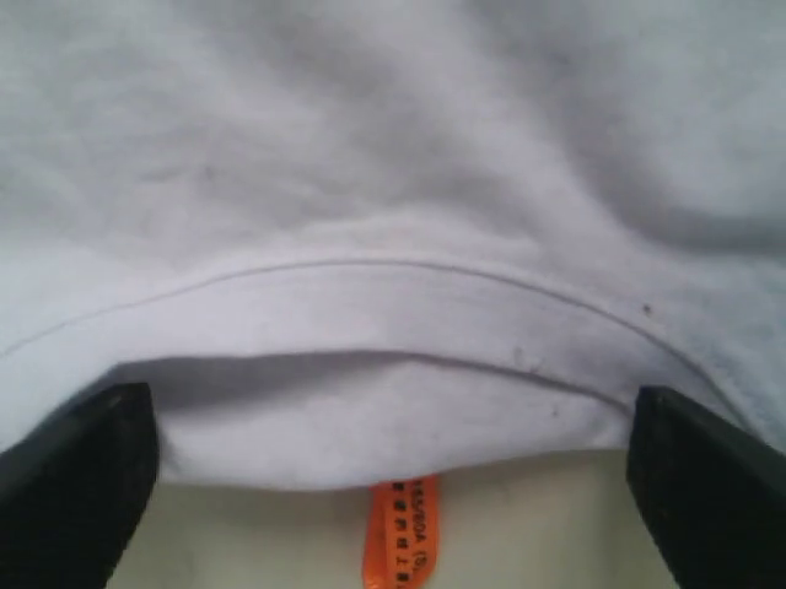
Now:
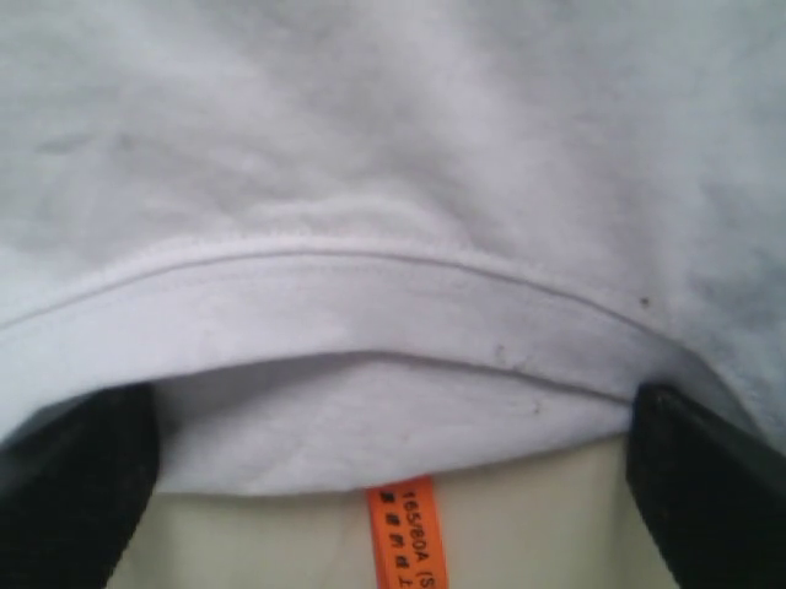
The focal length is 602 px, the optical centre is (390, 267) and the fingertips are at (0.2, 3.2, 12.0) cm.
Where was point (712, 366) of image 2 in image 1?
[715, 382]
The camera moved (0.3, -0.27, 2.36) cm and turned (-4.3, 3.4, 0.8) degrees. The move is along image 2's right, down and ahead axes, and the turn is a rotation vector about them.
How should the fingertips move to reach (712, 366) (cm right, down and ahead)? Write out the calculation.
Match in image 1: (715, 382)
Lens distortion: small
With the camera's turn undone = (715, 382) rotated by (4.3, -3.4, -0.8) degrees = (668, 329)
Shift in x = 668 - 712 = -44 px
Pixels from centre = 668 - 390 = 278 px
Depth = (focal length * move right - pixels from centre * move ahead) / shift = (602 * 0.3 - 278 * 2.36) / (-44) = (180.6 - 656.08) / (-44) = -475.48 / (-44) = 10.8 cm
Right of the camera = (x - centre x) * depth / focal length = (712 - 390) * 10.8 / 602 = 5.8 cm
Down from the camera = (y - centre y) * depth / focal length = (366 - 267) * 10.8 / 602 = 1.8 cm
Offset = (right, down, depth) - fingertips = (5.8, 1.8, 10.8) - (0.2, 3.2, 12.0) = (5.6, -1.4, -1.2) cm
If I closed now, would that point be between the fingertips? no
